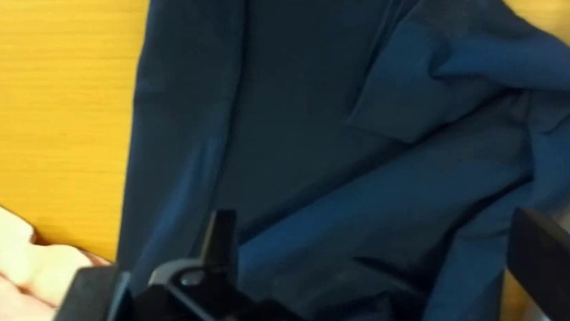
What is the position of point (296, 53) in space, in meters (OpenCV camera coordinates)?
(0.007, -0.067, 0.320)

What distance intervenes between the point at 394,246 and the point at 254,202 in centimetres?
9.9

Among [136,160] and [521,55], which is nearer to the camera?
[521,55]

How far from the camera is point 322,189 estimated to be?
341mm

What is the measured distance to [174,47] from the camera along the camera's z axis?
32.3cm

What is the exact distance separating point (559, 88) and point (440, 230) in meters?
0.110

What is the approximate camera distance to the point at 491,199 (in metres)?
0.321

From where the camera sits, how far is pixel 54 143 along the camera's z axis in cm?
36.4

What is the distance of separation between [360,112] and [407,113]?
29mm

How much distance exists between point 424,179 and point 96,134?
226mm

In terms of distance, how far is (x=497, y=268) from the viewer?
1.046 feet

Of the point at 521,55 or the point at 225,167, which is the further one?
the point at 225,167

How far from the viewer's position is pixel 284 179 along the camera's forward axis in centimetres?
34.3

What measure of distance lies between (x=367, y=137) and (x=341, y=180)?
3.4cm

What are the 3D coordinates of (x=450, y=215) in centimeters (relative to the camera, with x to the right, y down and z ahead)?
(10.6, 3.5, 32.2)

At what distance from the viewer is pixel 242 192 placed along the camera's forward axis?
34.8 cm

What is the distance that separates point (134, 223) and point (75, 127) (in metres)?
0.079

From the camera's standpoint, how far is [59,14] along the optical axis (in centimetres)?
33.8

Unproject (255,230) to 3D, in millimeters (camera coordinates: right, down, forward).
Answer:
(-21, 49, 352)

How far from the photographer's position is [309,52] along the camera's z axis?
0.319 m
